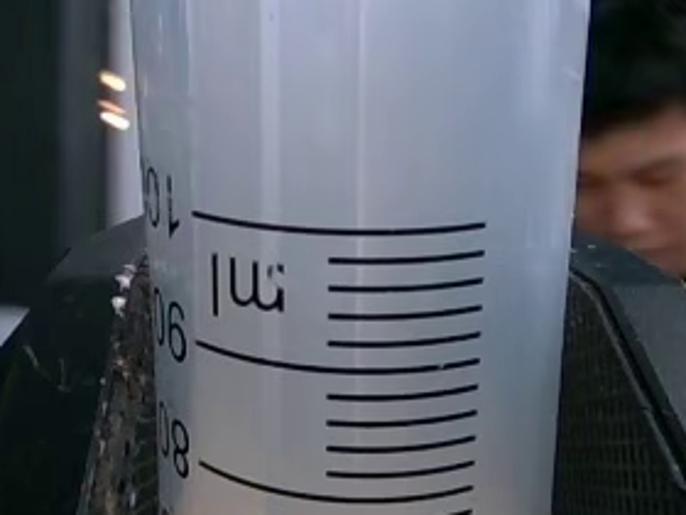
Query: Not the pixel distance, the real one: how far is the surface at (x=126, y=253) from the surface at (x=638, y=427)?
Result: They're about 0.045 meters apart.
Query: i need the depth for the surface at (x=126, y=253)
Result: Roughly 0.086 meters from the viewpoint.
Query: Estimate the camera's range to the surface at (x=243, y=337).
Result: Estimated at 0.076 meters.
